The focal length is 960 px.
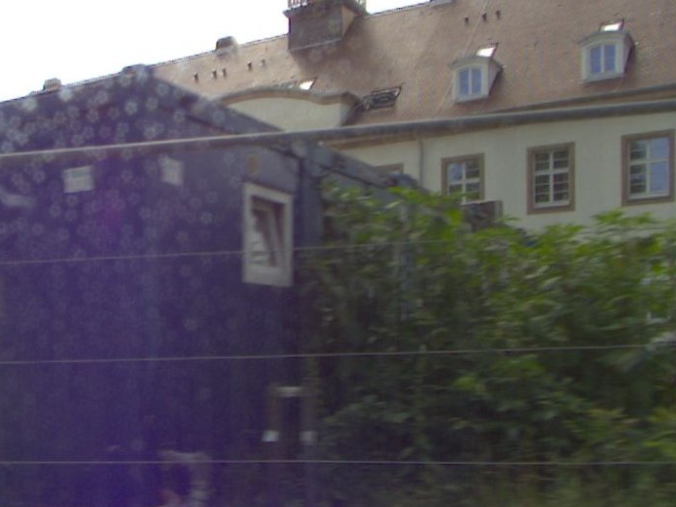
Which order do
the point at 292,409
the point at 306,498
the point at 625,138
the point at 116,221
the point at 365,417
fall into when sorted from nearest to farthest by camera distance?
the point at 116,221 → the point at 306,498 → the point at 365,417 → the point at 292,409 → the point at 625,138

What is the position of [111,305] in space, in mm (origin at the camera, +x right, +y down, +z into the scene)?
(-1375, 292, 5788)

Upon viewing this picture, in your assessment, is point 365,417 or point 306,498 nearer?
point 306,498

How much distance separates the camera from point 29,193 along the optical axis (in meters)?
6.11

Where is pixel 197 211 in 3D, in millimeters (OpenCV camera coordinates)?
(-915, -270, 6295)

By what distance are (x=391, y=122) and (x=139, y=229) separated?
3161 mm

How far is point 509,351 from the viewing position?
7.88m

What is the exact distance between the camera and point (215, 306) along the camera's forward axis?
649 centimetres

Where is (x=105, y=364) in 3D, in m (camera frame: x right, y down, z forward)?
(-1.41, 0.64, 5.77)

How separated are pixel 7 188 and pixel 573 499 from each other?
3.91 meters

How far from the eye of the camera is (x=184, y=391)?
6.04m

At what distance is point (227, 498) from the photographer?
613cm

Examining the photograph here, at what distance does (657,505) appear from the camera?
5600 mm

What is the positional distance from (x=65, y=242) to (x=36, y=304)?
45cm

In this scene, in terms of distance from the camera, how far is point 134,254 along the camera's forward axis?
18.7 ft

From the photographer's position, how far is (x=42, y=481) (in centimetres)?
589

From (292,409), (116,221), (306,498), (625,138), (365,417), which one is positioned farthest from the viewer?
(625,138)

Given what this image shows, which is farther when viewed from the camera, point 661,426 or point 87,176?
point 661,426

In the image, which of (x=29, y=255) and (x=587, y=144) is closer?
(x=29, y=255)

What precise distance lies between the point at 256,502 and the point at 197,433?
1.91 ft

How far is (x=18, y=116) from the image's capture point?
6164 millimetres

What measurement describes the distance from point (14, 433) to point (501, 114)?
434 centimetres

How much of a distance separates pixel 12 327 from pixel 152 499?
4.88 ft
